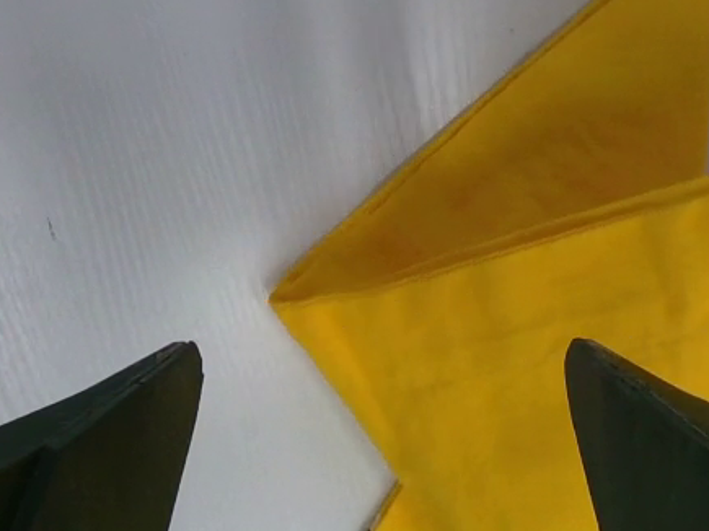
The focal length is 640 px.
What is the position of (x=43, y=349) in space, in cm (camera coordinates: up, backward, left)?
(-3.1, -24.1, 11.6)

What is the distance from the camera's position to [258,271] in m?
0.251

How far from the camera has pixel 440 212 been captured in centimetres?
25.5

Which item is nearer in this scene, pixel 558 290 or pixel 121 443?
pixel 121 443

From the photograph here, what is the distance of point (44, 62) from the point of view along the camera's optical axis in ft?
0.697

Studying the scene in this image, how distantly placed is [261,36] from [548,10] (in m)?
0.112

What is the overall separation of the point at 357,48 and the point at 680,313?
145 mm

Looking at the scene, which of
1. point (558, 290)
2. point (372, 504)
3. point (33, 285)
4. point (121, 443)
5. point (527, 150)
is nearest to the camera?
point (121, 443)

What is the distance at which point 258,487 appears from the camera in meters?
0.282

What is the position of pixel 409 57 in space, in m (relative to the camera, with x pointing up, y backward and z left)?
(0.078, -0.240, -0.021)

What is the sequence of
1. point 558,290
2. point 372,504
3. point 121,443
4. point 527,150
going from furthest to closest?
point 372,504 → point 527,150 → point 558,290 → point 121,443

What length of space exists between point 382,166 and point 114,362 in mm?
129

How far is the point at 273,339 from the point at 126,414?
0.152 meters

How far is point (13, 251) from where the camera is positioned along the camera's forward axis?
228 mm

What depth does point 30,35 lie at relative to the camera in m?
0.209

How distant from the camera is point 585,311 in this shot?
0.209 meters

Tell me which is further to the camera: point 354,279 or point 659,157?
point 659,157

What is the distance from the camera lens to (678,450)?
0.090m

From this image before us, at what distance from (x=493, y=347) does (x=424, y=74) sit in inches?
4.19

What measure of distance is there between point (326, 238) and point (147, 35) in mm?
94

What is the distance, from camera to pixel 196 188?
0.236 metres

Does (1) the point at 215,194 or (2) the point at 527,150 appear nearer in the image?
(1) the point at 215,194

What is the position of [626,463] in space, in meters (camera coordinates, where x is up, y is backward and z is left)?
(-0.035, -0.110, -0.048)
